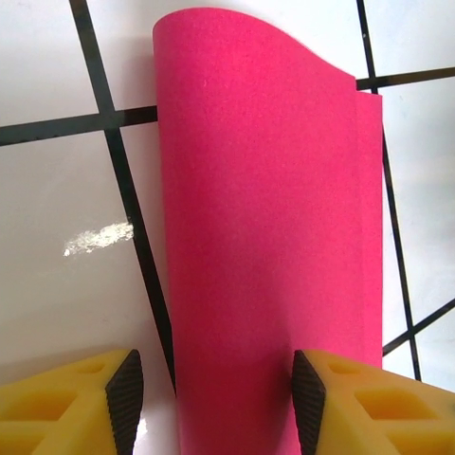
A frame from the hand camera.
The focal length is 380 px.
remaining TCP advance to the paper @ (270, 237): 15 millimeters
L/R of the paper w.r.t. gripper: Right
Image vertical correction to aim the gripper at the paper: Up
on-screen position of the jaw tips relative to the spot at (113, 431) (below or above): Above
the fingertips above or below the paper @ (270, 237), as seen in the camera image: Below
